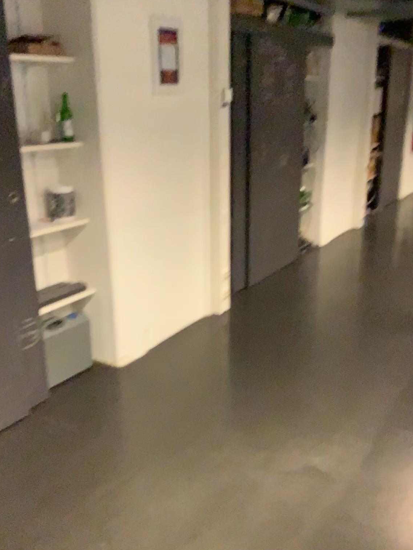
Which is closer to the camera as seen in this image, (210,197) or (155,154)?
(155,154)

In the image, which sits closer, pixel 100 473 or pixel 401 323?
pixel 100 473

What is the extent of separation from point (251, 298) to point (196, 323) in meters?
0.62

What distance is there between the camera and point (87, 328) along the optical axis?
3.38 m

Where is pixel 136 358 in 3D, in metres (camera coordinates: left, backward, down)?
(0.42, -3.50, 0.51)

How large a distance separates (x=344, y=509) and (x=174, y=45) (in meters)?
2.64

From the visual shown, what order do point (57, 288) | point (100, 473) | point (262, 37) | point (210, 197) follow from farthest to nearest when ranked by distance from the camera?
point (262, 37), point (210, 197), point (57, 288), point (100, 473)

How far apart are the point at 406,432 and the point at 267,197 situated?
2608 millimetres

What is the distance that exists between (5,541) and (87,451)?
1.89 ft

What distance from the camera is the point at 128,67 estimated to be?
309 centimetres

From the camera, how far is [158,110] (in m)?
3.41

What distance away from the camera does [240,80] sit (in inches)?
166

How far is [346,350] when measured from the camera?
3600mm

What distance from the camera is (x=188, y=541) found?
2.04 meters

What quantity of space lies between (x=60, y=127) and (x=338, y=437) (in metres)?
2.09

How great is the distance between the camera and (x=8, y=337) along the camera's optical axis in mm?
2737

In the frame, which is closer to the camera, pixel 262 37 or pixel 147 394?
pixel 147 394

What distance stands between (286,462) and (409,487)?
1.67 ft

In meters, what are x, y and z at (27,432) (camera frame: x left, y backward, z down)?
(0.85, -2.78, 0.75)

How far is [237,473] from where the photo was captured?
95.1 inches

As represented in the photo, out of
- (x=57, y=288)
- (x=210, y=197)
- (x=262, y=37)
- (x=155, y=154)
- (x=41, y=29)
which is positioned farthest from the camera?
(x=262, y=37)

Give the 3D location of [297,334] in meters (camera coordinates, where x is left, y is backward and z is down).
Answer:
(-0.61, -3.86, 0.40)

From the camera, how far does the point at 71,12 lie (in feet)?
9.64
